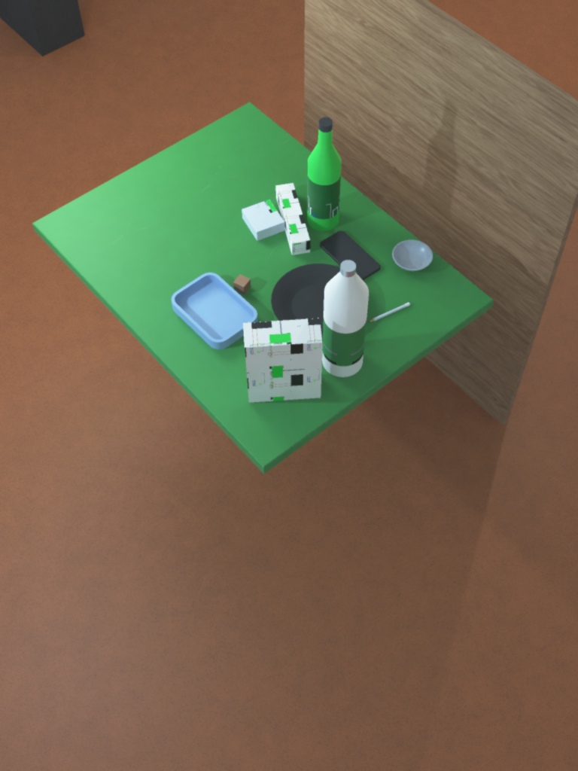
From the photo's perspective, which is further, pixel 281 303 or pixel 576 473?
pixel 576 473

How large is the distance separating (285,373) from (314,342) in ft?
0.378

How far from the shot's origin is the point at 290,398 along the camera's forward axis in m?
2.113

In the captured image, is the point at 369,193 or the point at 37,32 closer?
the point at 369,193

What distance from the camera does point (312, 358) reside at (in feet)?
6.552

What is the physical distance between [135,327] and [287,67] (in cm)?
199.3

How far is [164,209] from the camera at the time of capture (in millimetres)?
2430

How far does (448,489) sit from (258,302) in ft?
2.952

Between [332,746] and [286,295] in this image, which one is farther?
[332,746]

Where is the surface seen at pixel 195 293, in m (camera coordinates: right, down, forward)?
(-0.213, -0.210, 2.279)

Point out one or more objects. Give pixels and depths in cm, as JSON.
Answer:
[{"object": "tray", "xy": [214, 310], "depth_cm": 225.0}, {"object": "box", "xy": [283, 359], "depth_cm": 199.4}]

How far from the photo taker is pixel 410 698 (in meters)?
2.494

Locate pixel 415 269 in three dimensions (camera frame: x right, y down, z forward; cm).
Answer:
(29.0, -26.4, 228.5)

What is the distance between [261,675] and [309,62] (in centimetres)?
161.3

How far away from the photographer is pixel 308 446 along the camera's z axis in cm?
290.6

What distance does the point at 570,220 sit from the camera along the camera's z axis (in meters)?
2.233

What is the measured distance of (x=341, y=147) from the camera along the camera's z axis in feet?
9.186

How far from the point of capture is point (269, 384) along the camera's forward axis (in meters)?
2.063
